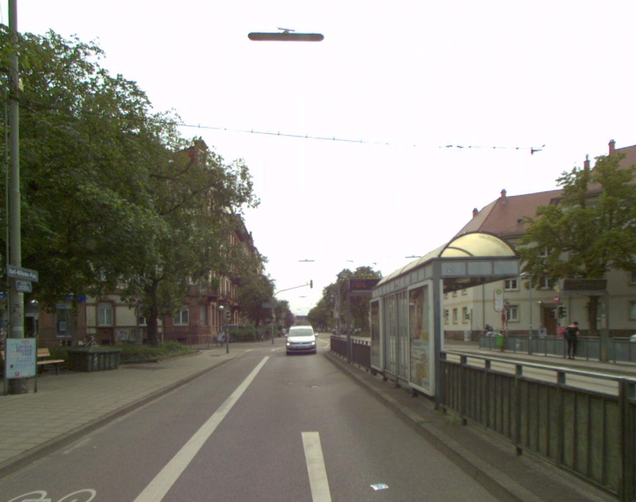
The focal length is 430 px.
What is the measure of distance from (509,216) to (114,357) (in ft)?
138

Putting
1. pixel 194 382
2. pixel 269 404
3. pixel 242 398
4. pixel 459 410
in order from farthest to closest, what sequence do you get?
1. pixel 194 382
2. pixel 242 398
3. pixel 269 404
4. pixel 459 410

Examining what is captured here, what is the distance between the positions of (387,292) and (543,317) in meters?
37.7

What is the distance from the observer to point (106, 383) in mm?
11741

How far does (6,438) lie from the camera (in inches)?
228

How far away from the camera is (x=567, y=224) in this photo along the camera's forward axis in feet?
126

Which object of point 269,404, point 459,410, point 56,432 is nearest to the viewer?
point 459,410

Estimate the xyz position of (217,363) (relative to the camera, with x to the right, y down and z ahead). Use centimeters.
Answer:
(-478, 530, 1928)

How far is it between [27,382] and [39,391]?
1348 mm

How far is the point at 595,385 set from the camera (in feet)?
38.3

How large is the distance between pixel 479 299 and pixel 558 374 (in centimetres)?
3048

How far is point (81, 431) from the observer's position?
632 centimetres

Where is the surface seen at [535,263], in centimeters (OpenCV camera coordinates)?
(1778, 131, 3700)

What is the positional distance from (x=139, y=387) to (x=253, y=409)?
15.1ft

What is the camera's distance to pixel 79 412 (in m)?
7.68

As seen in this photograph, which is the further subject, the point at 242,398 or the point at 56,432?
the point at 242,398

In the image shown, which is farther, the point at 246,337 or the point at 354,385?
the point at 246,337

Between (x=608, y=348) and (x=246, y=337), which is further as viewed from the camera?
(x=246, y=337)

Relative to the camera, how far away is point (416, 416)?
6860 mm

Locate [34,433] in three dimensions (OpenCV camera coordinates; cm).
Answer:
(-453, 287, 615)

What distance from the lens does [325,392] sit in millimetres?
10513

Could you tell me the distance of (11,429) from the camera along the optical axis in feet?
20.9

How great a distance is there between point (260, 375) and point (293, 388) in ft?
11.5
